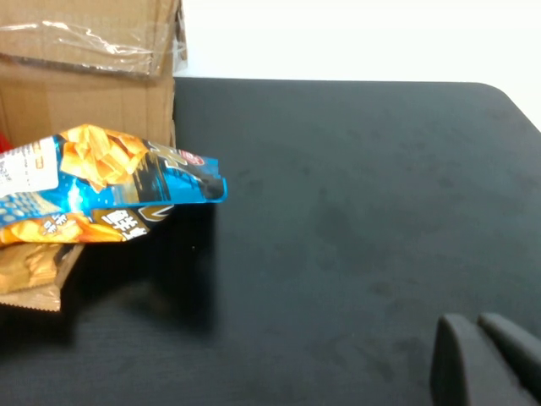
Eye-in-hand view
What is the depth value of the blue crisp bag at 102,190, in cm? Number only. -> 35.9
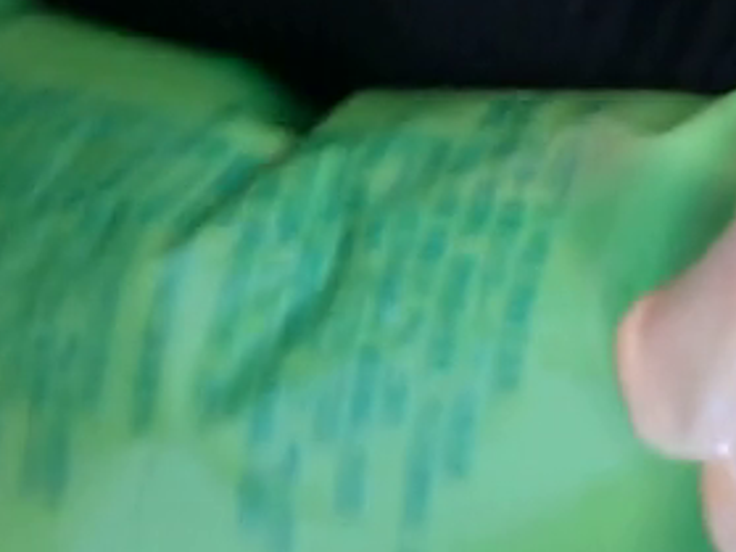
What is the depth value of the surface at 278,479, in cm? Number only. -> 12.8
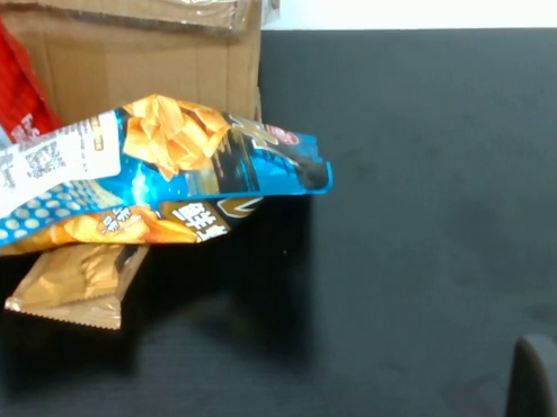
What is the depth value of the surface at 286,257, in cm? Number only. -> 41.9
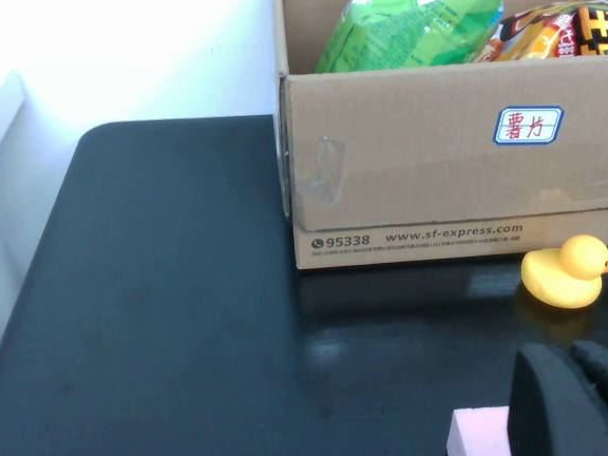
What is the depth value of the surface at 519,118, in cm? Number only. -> 37.4
